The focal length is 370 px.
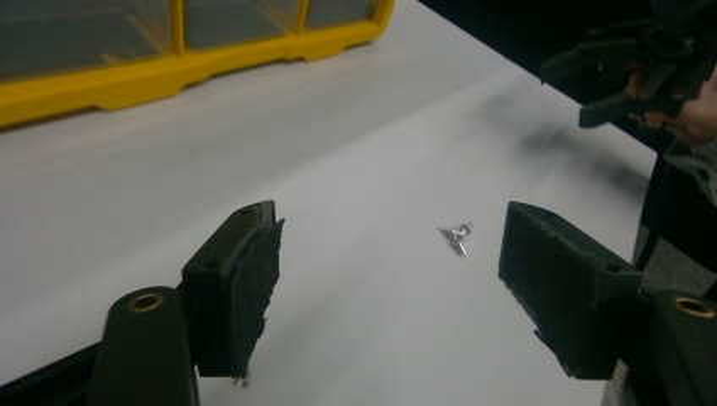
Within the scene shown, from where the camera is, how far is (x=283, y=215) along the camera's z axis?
0.248m

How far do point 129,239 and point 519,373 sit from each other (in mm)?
247

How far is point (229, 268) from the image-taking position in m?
0.069

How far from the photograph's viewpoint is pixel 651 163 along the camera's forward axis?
49.1 centimetres

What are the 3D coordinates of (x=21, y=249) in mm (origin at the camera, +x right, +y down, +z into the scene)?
(-171, 23, 184)

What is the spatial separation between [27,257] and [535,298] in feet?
0.752

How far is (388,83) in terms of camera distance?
0.403 metres

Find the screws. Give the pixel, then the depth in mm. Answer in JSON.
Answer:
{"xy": [455, 237], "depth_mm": 284}

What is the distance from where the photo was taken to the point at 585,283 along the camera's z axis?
0.072 meters

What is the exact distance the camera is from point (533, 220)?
0.089 m

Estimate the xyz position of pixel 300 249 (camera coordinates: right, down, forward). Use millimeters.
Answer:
(-38, 30, 236)

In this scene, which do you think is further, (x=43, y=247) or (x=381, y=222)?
(x=381, y=222)

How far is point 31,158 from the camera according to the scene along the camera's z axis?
216mm

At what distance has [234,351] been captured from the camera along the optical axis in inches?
2.80

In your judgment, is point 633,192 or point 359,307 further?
point 633,192

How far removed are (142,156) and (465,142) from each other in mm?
288

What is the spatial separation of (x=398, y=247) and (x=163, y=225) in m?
0.152

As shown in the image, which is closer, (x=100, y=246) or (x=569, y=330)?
(x=569, y=330)
